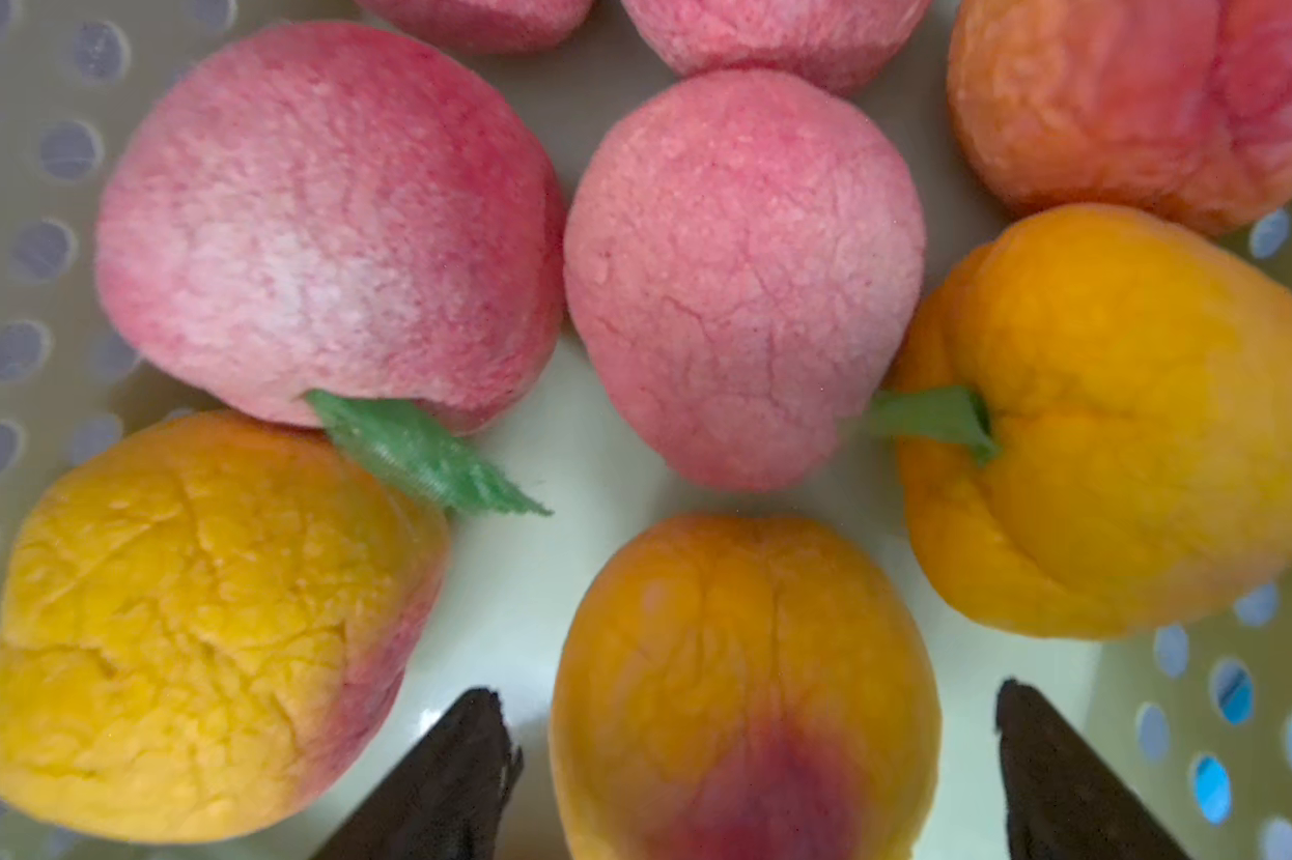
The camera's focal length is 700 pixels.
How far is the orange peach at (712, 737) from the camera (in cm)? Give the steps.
Real span: about 5.9 cm
Opposite edges: (551, 737), (941, 737)
Apparent span = 941 - 551 = 390 px
Depth = focal length * real span / apparent span = 700 * 5.9 / 390 = 10.6 cm
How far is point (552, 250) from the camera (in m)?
0.121
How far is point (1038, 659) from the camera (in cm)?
14.7
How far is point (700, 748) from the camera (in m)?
0.094
